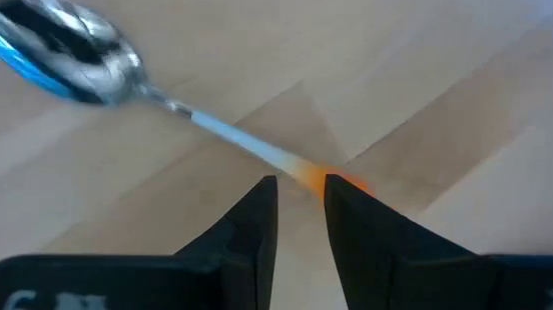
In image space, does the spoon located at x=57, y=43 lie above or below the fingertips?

above

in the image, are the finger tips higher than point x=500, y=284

yes

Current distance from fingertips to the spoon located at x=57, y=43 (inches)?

4.1

